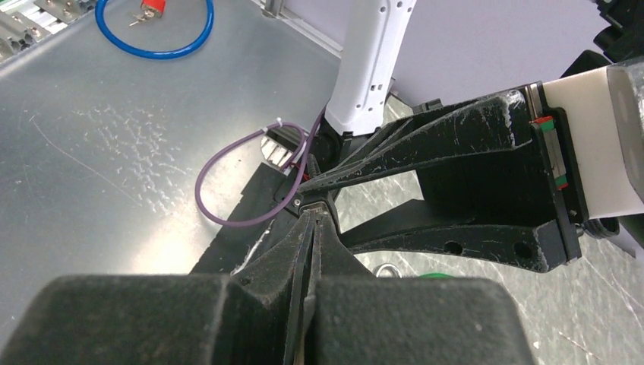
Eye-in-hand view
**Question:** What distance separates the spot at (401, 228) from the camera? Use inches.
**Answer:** Roughly 6.9 inches.

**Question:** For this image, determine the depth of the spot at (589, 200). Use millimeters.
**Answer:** Estimated at 133 millimeters.

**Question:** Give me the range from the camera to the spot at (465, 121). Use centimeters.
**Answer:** It's about 13.8 centimeters away.

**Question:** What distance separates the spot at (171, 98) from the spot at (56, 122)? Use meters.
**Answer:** roughly 0.154 meters

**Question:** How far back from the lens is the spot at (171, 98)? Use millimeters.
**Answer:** The camera is 524 millimeters from the spot at (171, 98).

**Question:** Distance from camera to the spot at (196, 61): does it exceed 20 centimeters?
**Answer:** Yes.

